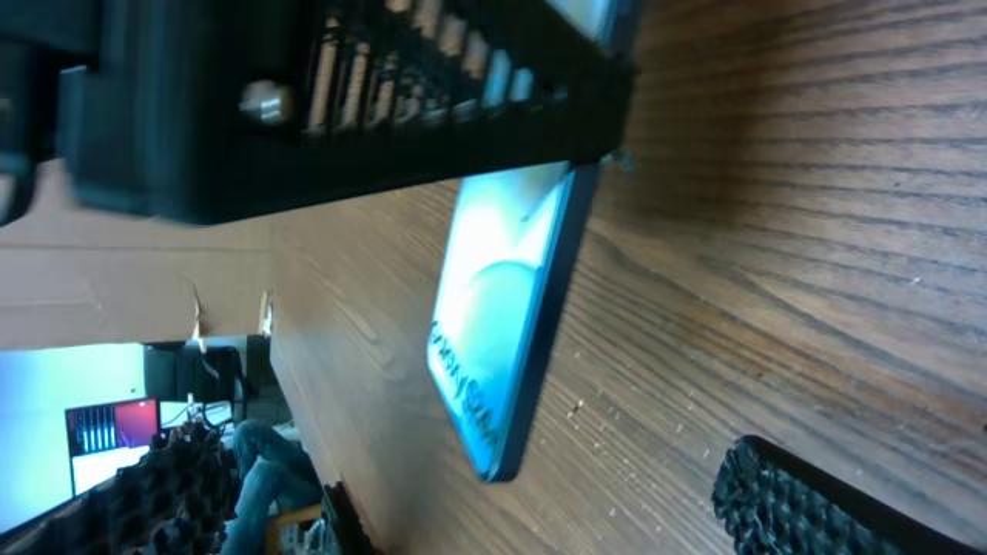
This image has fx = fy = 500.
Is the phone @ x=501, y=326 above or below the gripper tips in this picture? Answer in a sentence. The phone @ x=501, y=326 appears above the gripper tips in the picture.
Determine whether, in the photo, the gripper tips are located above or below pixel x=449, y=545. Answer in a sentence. In the photo, the gripper tips are above pixel x=449, y=545.
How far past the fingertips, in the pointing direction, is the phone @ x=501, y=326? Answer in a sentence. Depth-wise, along the approach, the phone @ x=501, y=326 lies in front of the fingers by 3.5 centimetres.
